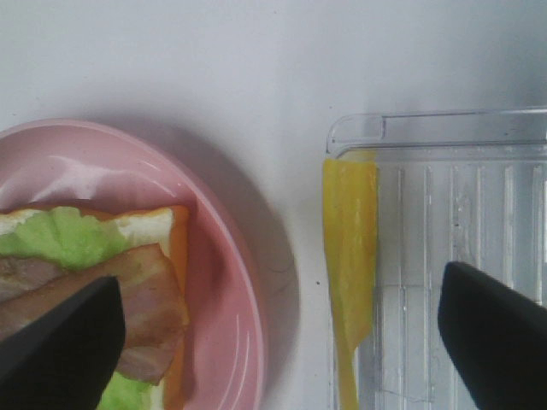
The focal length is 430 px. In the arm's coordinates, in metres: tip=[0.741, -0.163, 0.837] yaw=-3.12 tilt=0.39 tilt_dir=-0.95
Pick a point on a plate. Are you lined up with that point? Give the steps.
Plate: pixel (54, 160)
Where the gripper would land: (310, 246)
Offset right in the picture: about -0.132 m
Offset up in the picture: about 0.041 m
Picture right, in the arm's axes = (cos(yaw), sin(yaw)) = (cos(-3.12), sin(-3.12)) = (-1.000, -0.022)
Picture up, in the arm's axes = (-sin(yaw), cos(yaw)) = (0.022, -1.000)
Move = offset right * picture right + offset up * picture up = -0.132 * (-1.000, -0.022) + 0.041 * (0.022, -1.000) = (0.133, -0.038) m
Target = tip + move = (0.741, -0.163) + (0.133, -0.038) = (0.874, -0.201) m
Length of the move = sqrt(0.133^2 + (-0.038)^2) = 0.138 m
Lined up (within 0.02 m)? 0.138 >= 0.02, so no
